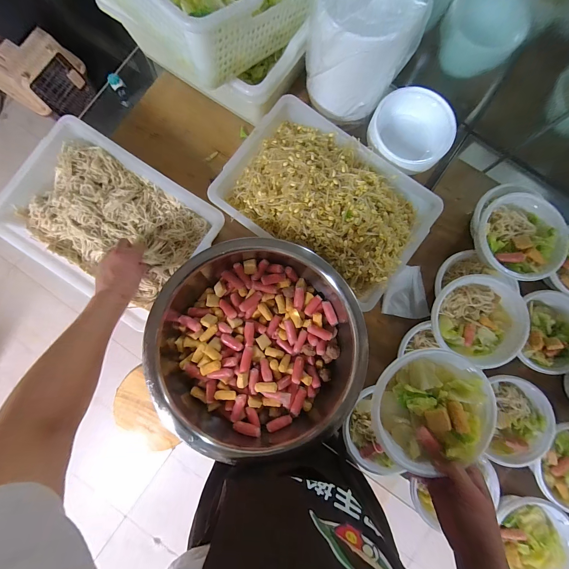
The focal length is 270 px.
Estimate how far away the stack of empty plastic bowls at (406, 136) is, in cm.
55.9
